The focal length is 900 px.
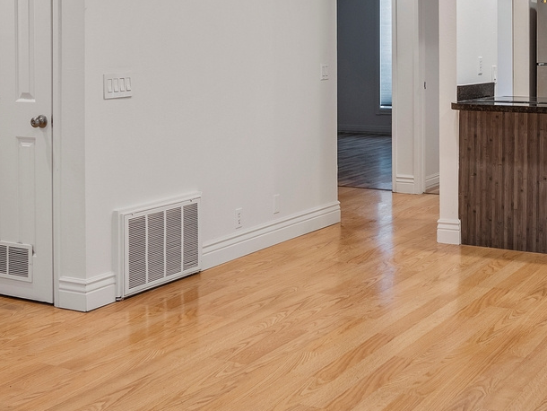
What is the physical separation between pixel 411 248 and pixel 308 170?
3.28 ft

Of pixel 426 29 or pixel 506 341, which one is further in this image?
pixel 426 29

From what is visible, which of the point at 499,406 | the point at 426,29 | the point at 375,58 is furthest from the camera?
the point at 375,58

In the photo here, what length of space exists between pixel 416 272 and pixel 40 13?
2.54 meters

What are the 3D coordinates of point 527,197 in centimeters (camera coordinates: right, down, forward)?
(164, -5, 575)

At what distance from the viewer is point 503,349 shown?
154 inches

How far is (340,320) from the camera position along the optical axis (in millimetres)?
4377

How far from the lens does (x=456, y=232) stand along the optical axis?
6.02m

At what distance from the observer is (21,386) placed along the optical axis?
3588 mm

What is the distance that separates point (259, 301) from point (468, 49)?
2.43 metres

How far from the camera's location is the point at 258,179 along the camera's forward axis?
5.94 meters

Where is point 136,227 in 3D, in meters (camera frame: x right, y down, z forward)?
(-0.72, 0.12, 4.82)

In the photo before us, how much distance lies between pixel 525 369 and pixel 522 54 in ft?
13.6

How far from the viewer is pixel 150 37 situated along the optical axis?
4905mm

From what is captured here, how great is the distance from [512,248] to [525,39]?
2132mm

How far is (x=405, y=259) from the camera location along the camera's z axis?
5611 mm

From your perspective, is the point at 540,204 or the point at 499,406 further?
the point at 540,204

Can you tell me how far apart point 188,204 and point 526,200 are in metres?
2.19

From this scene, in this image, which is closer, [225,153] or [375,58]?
[225,153]

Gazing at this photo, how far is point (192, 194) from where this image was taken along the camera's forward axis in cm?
526

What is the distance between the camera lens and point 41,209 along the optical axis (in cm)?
467

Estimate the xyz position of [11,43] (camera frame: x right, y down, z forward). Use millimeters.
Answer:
(-1348, -834, 4662)

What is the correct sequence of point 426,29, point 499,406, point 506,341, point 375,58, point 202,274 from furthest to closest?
point 375,58
point 426,29
point 202,274
point 506,341
point 499,406
